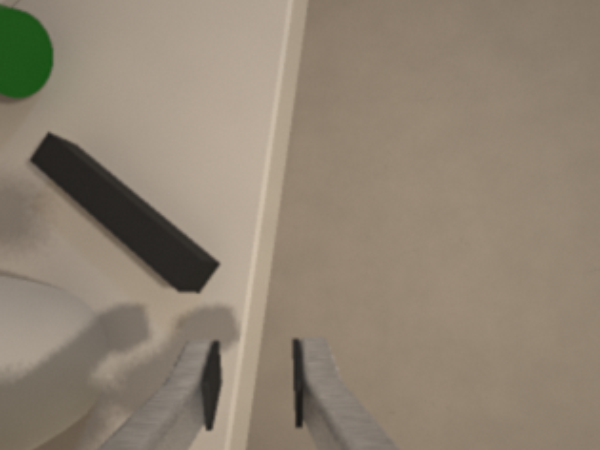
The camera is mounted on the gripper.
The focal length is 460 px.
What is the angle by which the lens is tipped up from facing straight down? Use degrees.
17
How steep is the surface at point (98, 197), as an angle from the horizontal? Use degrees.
0
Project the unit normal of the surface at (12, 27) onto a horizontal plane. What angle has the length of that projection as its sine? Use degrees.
90
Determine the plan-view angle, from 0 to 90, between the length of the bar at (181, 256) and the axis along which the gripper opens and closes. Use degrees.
39
